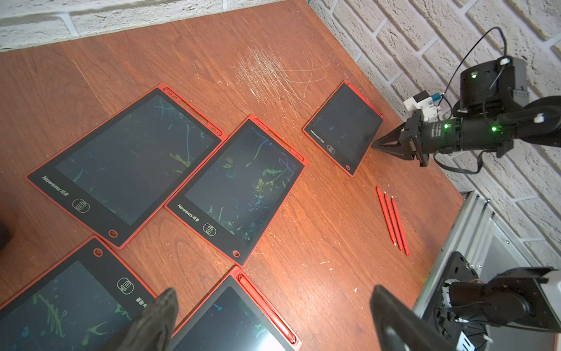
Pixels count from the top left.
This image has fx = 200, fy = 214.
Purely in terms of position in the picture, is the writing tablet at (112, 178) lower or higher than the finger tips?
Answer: Higher
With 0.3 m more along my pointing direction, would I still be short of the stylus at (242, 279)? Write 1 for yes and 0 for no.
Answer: 0
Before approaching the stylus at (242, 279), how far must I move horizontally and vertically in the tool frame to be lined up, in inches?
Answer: 1.9 in left, then 6.4 in down
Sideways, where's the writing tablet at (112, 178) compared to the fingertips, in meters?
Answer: 0.230 m left
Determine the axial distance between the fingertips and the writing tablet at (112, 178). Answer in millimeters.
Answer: Approx. 184 mm
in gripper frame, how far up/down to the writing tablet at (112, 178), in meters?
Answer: 0.034 m down
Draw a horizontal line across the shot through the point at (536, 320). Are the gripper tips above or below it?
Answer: Above
